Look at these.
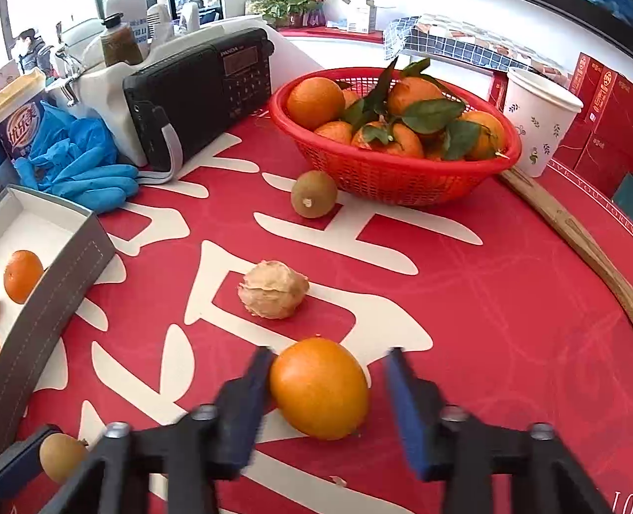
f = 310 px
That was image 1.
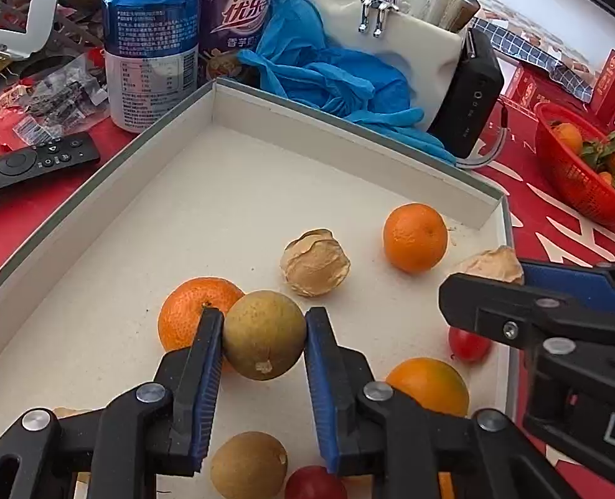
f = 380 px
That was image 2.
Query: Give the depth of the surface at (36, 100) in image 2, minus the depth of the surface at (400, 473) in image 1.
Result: 115 mm
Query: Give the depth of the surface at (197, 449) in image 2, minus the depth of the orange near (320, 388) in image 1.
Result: -23 mm
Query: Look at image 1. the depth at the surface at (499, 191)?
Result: 198 mm
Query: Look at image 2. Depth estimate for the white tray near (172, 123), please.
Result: 201 mm
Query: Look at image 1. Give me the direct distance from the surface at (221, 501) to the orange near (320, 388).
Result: 65 mm
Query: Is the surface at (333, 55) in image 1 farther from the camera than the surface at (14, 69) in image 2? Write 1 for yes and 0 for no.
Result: 1
